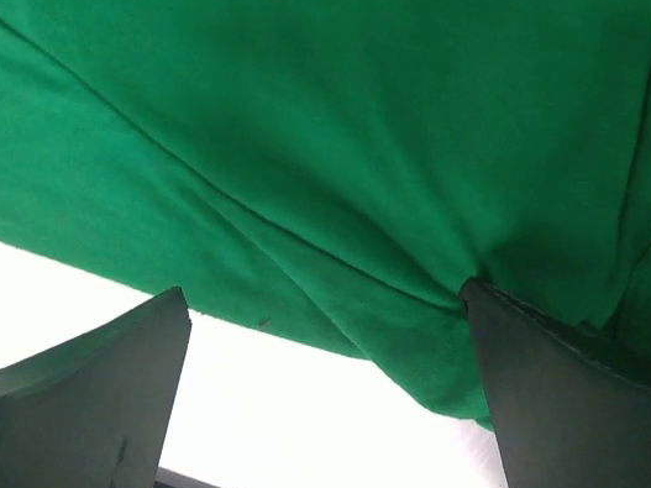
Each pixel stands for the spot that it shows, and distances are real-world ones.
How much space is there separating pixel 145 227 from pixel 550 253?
13.1cm

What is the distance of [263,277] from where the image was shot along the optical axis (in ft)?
0.540

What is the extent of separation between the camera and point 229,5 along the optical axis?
0.131 meters

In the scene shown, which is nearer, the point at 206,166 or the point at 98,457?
the point at 98,457

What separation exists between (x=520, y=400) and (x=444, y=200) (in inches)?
2.25

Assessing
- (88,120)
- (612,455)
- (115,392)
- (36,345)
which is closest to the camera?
(612,455)

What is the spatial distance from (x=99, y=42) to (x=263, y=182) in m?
0.065

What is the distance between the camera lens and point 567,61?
0.118 meters

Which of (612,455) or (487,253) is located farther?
(487,253)

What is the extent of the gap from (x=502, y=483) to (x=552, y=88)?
0.552 feet

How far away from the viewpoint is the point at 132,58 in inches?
5.67

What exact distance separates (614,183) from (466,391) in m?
0.079

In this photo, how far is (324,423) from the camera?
0.697ft

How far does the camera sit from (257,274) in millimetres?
165

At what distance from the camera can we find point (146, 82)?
146 millimetres

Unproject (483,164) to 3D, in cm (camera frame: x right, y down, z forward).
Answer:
(4.4, -2.2, 13.1)

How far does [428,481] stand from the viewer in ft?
0.716

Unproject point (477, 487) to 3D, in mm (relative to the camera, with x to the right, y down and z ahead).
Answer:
(67, 108, 212)

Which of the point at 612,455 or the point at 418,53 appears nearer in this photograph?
the point at 612,455

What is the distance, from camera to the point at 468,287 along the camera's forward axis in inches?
5.63

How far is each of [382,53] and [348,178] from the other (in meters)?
0.036

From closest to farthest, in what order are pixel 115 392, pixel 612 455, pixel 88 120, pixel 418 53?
pixel 612 455 < pixel 115 392 < pixel 418 53 < pixel 88 120

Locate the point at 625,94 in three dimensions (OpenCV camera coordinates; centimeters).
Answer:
(7.7, -3.8, 11.9)
